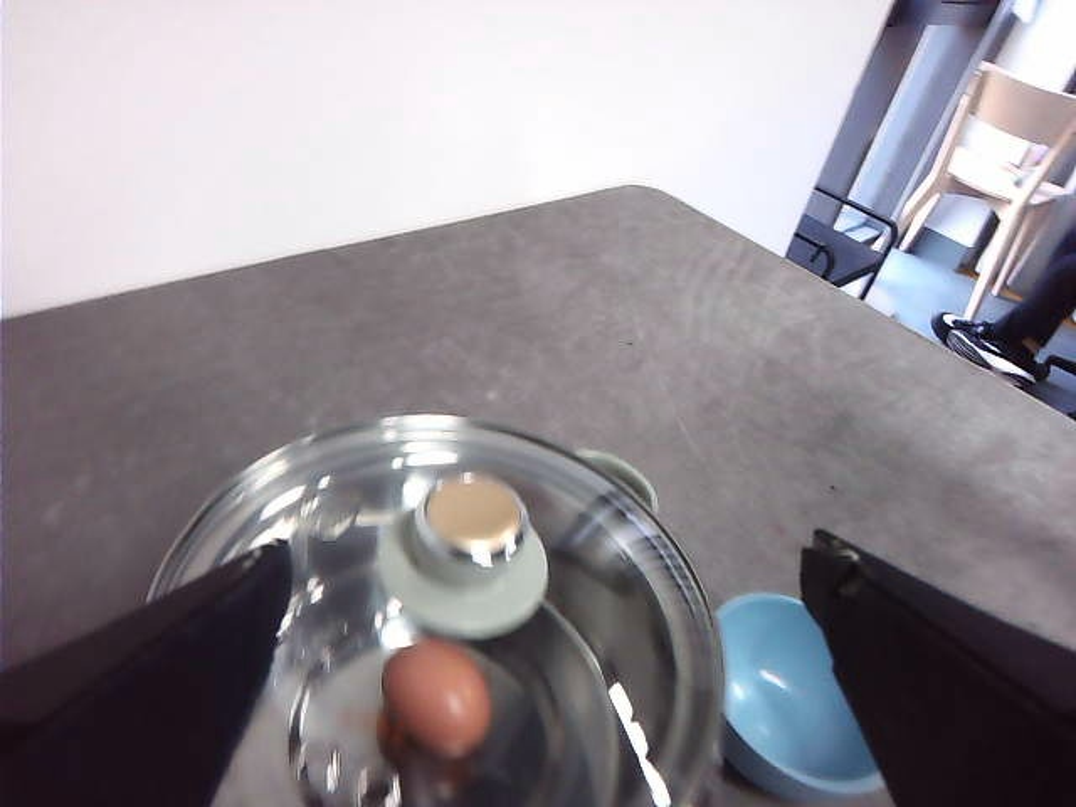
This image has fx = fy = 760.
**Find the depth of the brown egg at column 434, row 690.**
36.2 cm, roughly.

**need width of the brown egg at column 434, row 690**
4.6 cm

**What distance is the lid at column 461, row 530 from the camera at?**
Somewhere near 29.8 cm.

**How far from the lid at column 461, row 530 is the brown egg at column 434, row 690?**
Around 10.9 cm.

